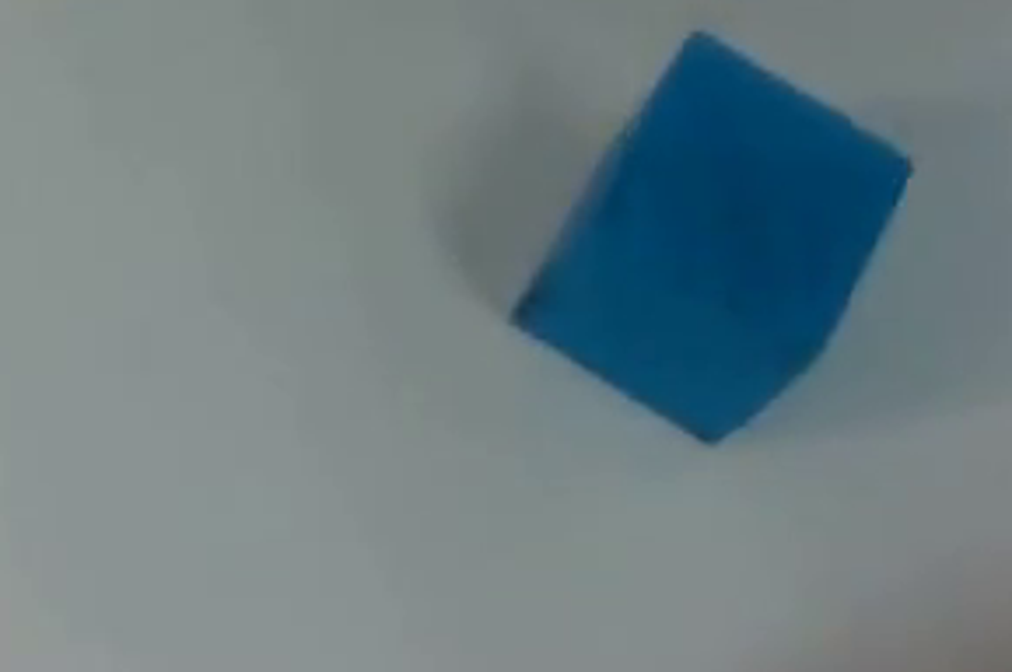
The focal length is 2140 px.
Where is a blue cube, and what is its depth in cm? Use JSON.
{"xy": [698, 278], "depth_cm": 39.6}
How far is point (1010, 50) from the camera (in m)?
0.489
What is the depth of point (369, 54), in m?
0.456
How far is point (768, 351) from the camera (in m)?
0.398
